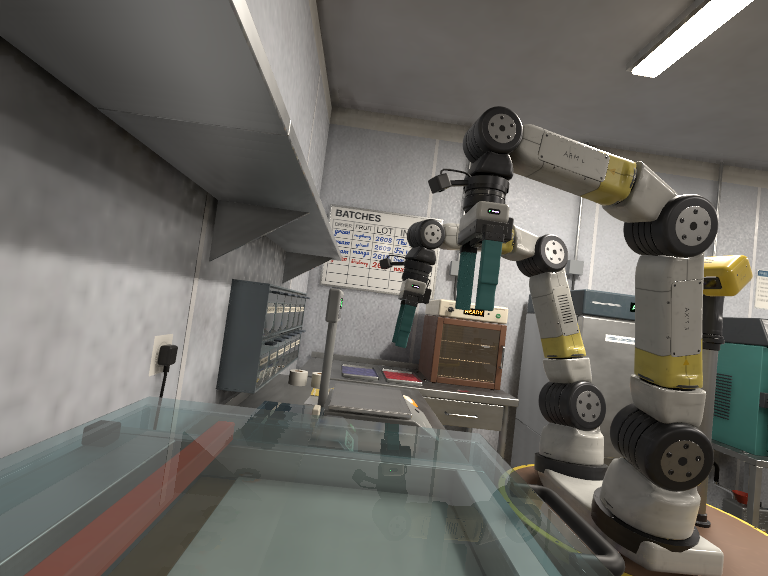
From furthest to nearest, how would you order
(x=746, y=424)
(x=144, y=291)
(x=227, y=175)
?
(x=746, y=424), (x=227, y=175), (x=144, y=291)

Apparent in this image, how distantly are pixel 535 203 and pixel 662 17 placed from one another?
1.314 metres

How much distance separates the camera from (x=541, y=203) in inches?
115.60

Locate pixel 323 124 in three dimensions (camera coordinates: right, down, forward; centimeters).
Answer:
(-38.7, -104.6, 260.0)

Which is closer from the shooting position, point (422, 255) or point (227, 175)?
point (227, 175)

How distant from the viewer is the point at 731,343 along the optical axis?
254.7 cm

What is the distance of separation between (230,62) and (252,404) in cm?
120.7

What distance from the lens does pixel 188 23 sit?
346mm

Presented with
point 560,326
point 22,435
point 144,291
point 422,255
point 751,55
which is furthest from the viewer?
point 751,55

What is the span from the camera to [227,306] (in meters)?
1.193

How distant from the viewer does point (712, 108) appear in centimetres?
235.1

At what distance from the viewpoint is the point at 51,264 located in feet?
1.662

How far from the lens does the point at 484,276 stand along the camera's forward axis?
55.8 cm

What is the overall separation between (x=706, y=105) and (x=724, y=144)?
2.000 feet

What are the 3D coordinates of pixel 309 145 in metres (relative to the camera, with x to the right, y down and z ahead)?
(-0.403, -0.770, 2.196)

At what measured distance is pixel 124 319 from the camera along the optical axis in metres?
0.679

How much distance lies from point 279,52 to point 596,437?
1.512 meters

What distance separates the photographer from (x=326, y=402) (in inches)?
47.08

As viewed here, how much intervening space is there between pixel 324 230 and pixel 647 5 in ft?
5.530

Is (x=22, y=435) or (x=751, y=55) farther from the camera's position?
(x=751, y=55)

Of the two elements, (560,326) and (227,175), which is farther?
(560,326)

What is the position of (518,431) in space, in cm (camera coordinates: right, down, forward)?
(89.7, 95.7, 270.9)

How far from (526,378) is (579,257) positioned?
0.974m
